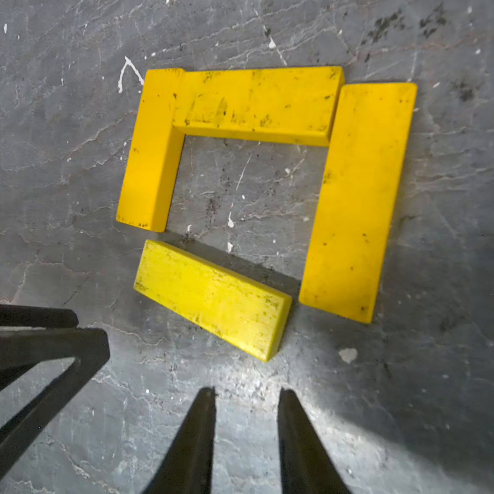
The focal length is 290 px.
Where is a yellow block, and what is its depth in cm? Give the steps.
Location: (374, 112)
Edge pixels: (321, 189), (394, 204)
Size in the image = √((394 − 321)² + (204 − 189)²) = 75 px
True size ≈ 2.9 cm
Distance = focal length × true size / size in the image = 290 × 2.9 / 75 = 11.2 cm
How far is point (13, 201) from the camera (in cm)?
25.7
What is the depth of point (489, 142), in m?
0.111
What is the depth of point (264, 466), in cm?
13.8
